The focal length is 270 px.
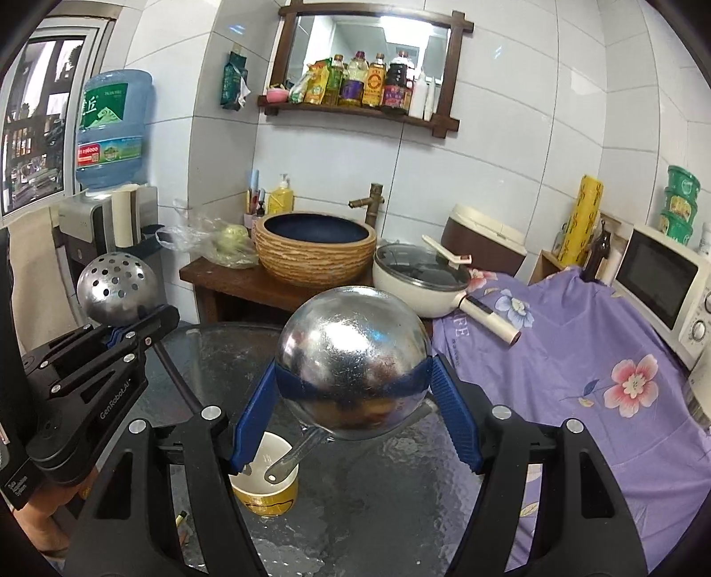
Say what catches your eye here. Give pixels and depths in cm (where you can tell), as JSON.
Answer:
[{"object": "cream lidded pan", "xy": [420, 284], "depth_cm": 65.7}, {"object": "round textured glass table", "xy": [378, 496]}, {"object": "plain round steel ladle", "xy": [353, 362], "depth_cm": 9.8}]

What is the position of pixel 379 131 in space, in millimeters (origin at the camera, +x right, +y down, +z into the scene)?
(94, -585, 908)

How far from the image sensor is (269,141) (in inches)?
38.72

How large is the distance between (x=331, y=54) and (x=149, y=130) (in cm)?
74.5

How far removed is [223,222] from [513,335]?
3.030ft

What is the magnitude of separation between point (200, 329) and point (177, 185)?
50.5cm

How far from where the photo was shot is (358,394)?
0.311 feet

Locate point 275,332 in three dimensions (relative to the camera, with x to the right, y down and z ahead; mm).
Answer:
(-177, 103, 593)

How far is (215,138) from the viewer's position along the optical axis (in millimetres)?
742

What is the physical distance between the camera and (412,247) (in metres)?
0.845

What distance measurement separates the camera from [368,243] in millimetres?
776

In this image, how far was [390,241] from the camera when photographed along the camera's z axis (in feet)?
3.531

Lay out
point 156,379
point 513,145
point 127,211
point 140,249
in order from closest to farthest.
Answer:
point 156,379 < point 127,211 < point 140,249 < point 513,145

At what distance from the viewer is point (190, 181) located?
707mm

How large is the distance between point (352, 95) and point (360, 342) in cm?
96.8

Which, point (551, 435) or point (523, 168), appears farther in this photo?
point (523, 168)

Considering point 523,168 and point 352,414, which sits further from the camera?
point 523,168

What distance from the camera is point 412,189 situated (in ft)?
3.236
